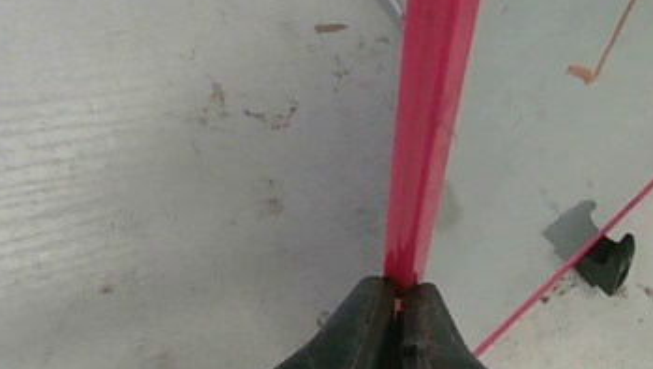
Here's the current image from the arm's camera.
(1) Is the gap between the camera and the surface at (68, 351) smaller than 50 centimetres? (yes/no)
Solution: Yes.
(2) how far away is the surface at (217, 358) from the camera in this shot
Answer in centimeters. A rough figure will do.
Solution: I'd estimate 29 centimetres.
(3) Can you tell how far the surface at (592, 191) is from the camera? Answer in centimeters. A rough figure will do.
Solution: 35 centimetres from the camera.
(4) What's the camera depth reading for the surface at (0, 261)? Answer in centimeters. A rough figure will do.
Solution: It's 27 centimetres away.
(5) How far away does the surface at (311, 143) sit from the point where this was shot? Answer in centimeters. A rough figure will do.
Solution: Estimated at 30 centimetres.
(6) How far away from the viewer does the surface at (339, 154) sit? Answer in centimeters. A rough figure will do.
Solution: The camera is 31 centimetres from the surface at (339, 154).
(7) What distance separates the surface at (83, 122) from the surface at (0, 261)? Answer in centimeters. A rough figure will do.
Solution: Approximately 5 centimetres.
